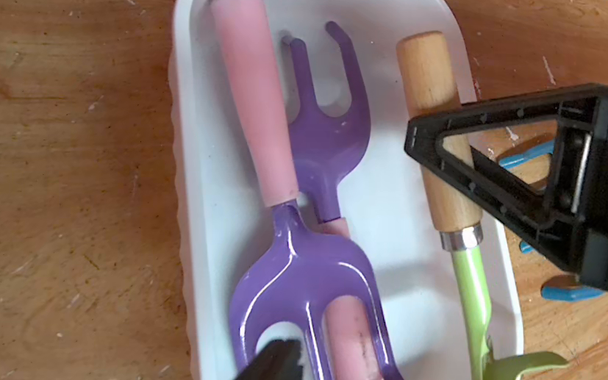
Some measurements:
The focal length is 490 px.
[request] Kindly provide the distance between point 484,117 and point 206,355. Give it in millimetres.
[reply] 128 mm
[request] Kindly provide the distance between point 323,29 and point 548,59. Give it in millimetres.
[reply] 242 mm
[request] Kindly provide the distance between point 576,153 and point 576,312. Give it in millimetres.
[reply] 266 mm
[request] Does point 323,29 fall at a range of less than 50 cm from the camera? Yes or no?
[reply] Yes
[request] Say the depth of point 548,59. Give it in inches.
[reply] 16.6 in
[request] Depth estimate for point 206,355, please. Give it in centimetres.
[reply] 20.8 cm
